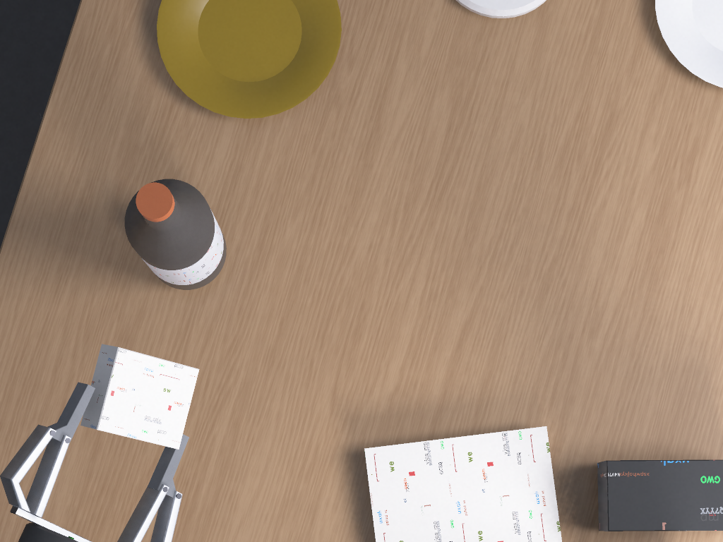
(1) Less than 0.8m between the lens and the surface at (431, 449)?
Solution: no
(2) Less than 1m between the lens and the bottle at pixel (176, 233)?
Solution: no
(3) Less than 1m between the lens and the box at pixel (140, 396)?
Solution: no
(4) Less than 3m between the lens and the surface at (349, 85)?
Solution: yes
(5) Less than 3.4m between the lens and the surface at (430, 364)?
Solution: yes
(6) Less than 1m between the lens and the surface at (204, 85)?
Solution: no
